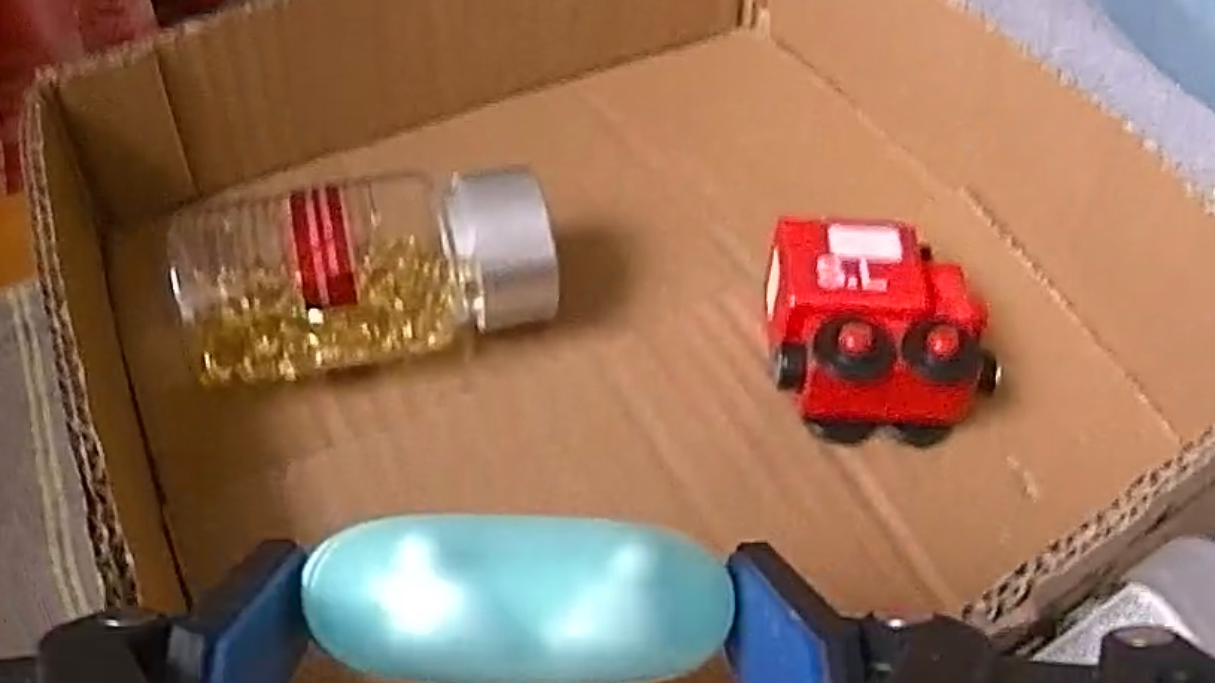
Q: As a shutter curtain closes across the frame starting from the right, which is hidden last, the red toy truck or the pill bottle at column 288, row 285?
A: The pill bottle
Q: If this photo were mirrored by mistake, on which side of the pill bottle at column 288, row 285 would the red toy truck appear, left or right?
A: Left
